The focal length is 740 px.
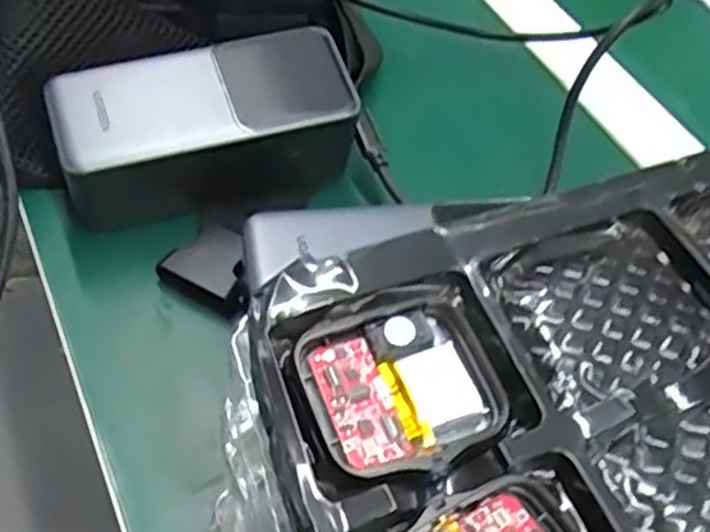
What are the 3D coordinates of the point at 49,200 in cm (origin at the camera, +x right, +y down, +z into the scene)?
(-14.3, -3.1, 33.6)

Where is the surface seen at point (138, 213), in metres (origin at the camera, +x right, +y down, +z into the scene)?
(-0.099, -0.024, 0.332)

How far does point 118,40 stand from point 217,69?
60 millimetres

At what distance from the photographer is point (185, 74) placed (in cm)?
31.7

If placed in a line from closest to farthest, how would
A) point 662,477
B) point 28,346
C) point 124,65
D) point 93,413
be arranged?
point 662,477 < point 93,413 < point 124,65 < point 28,346

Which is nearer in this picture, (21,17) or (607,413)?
(607,413)

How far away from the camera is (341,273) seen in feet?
0.58

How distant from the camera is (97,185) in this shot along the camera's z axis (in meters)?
0.30

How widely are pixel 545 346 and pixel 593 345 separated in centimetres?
1.1

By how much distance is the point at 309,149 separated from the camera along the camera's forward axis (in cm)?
34.3

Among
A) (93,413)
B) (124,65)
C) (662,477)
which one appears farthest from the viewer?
(124,65)

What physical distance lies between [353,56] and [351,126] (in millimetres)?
65

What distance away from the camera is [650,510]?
16.2 cm

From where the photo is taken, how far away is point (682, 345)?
187 millimetres

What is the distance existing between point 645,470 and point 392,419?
5.6 cm

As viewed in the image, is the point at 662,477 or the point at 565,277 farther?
the point at 565,277

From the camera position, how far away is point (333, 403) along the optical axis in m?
0.16

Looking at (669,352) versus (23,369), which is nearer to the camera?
(669,352)

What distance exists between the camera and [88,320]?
31.2cm

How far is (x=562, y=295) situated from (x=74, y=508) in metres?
0.83

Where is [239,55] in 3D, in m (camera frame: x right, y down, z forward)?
(-0.053, -0.094, 0.337)

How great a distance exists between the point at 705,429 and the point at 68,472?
830 millimetres

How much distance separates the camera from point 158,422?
0.28 m
